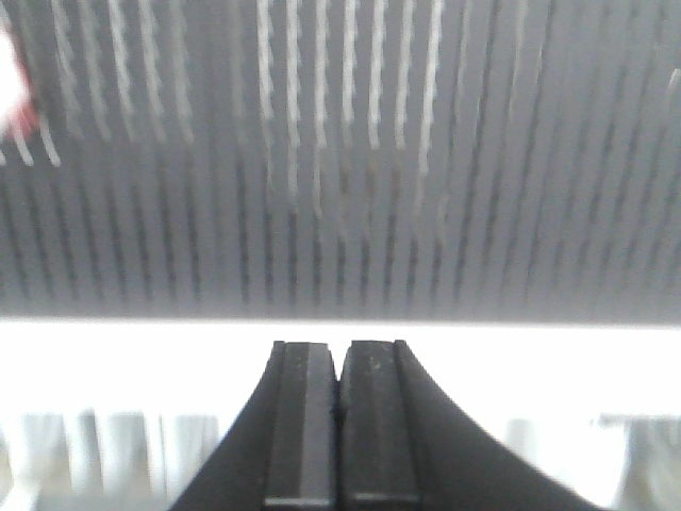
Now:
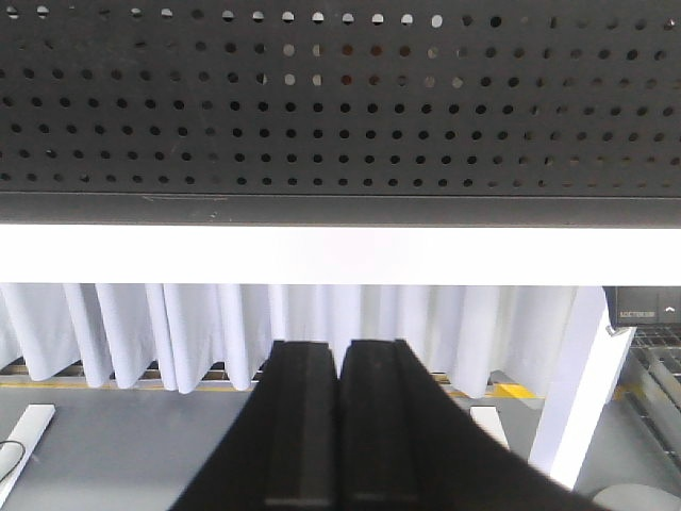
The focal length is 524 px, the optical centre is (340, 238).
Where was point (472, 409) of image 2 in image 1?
hidden
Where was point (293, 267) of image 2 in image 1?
hidden
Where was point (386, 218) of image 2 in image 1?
[385, 318]
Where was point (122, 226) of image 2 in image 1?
[133, 327]
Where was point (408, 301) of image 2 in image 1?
hidden
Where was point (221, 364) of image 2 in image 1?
hidden
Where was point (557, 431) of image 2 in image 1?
out of view
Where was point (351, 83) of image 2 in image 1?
[351, 198]
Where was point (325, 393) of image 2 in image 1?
on the gripper
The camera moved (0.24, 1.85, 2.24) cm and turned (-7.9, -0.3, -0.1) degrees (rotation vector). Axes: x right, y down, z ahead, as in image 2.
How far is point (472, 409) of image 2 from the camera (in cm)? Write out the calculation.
In image 1: hidden, so can't triangulate
Estimated depth: about 128.6 cm
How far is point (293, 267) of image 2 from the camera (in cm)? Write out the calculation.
In image 1: hidden, so can't triangulate
Estimated depth: about 34.2 cm
